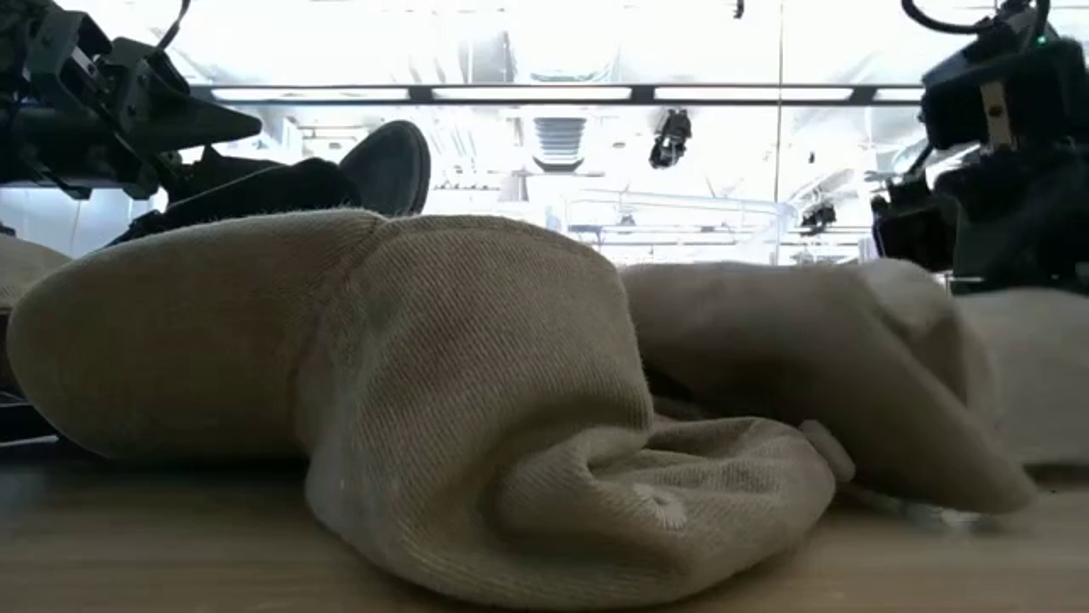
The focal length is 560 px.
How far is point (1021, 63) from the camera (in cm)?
26.1
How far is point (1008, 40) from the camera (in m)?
0.326
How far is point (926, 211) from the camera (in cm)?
34.0
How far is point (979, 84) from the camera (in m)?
0.276
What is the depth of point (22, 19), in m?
0.379
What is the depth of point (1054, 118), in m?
0.274
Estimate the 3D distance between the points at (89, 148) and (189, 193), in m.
0.066
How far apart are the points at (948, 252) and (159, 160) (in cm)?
53.4
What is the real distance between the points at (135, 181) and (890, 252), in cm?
51.8
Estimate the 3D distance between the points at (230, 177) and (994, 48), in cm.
51.5
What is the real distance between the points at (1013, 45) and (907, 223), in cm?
11.5
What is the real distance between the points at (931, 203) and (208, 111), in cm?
46.1
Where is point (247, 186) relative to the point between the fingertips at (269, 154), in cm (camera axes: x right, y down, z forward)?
-2.5, 2.0, 1.6
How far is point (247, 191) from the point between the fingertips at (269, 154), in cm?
3.9
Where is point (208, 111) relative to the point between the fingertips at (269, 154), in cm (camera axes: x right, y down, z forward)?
-2.5, -2.0, -3.1
